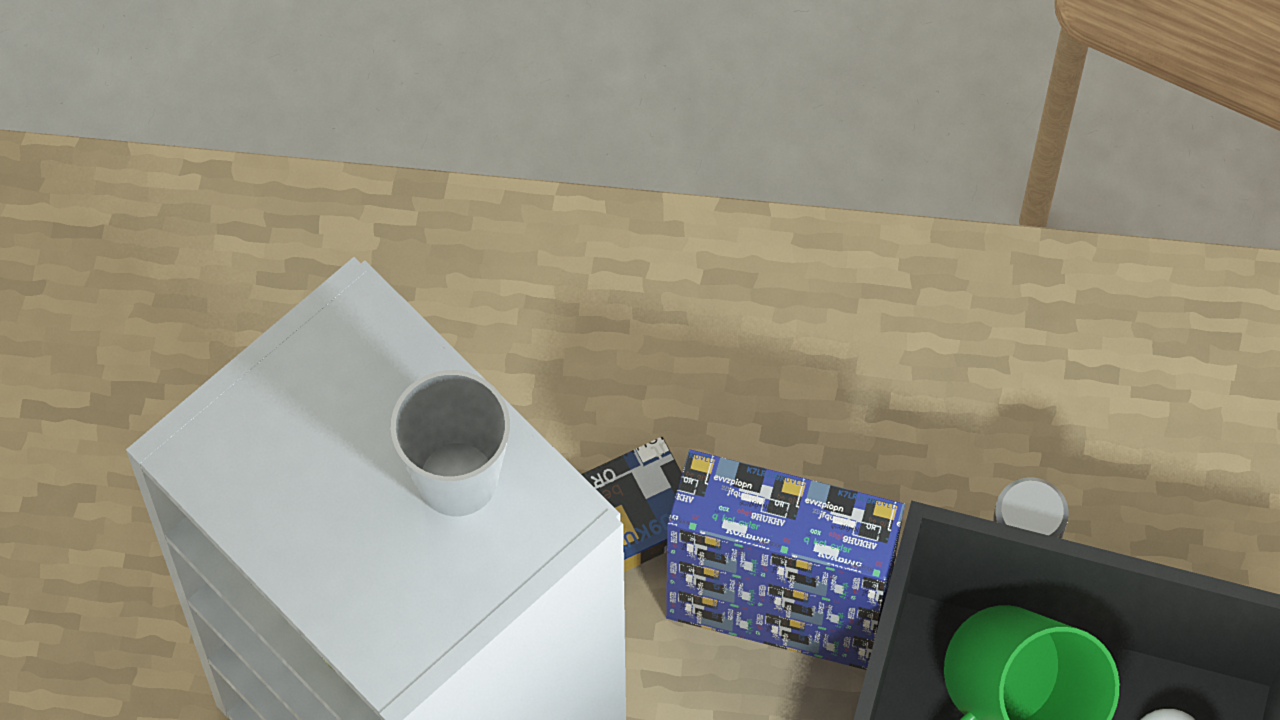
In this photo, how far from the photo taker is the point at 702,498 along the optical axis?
2691 mm

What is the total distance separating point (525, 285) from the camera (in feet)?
9.79

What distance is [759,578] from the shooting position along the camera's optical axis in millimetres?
2737

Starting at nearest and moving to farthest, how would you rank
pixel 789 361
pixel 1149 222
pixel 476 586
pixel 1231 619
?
pixel 476 586, pixel 1231 619, pixel 789 361, pixel 1149 222

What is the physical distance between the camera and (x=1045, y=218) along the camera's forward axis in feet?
12.41

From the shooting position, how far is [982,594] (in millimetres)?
2842

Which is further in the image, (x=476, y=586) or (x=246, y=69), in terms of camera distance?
(x=246, y=69)

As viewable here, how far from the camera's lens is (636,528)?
287.6 cm

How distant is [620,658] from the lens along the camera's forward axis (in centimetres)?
257.8

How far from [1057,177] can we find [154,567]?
1.17 metres

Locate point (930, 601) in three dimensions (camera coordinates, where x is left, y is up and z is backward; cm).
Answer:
(-21.9, -18.2, -288.1)

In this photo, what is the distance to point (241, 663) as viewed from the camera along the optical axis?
2716 mm

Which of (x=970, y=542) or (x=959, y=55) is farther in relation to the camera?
(x=959, y=55)

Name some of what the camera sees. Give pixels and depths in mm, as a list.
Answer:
- box (780,558): 2686 mm

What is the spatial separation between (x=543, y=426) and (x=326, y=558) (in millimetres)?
623

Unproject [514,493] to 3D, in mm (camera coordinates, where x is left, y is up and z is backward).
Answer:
(77, -82, -2346)

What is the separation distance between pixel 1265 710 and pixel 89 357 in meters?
0.94

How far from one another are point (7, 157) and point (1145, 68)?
1.02 meters
